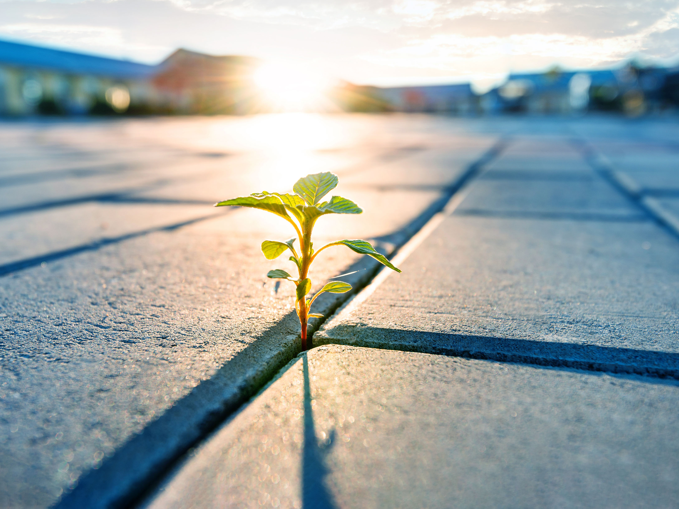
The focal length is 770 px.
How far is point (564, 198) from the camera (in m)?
0.531
